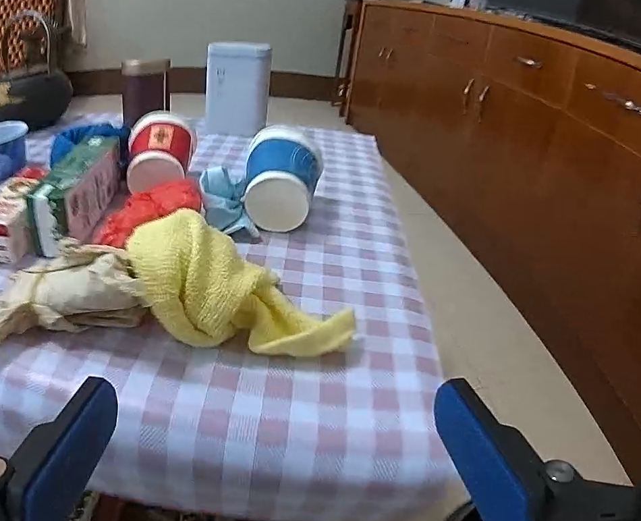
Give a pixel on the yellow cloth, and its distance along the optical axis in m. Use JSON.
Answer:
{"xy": [202, 285], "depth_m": 0.207}

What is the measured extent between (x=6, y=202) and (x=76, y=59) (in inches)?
104.29

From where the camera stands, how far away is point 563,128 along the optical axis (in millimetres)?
892

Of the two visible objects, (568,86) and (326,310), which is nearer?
(326,310)

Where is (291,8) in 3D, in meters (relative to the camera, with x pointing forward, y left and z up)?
(2.340, 0.150, 1.642)

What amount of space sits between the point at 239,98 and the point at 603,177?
815 millimetres

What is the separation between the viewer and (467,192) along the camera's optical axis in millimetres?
1320

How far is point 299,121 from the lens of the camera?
225.8cm

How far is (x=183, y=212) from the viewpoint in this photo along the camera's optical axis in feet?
0.737

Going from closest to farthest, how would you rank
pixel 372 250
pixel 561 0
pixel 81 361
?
1. pixel 81 361
2. pixel 372 250
3. pixel 561 0

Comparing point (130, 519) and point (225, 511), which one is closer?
point (225, 511)

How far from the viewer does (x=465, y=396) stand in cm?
10.5

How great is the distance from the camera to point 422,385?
0.228 metres

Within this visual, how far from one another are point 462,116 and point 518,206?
0.412m

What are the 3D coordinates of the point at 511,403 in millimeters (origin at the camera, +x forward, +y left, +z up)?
(811, -430, -311)

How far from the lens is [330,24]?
8.032 feet

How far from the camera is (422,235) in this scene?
4.489 ft

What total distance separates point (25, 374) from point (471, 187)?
1336 millimetres
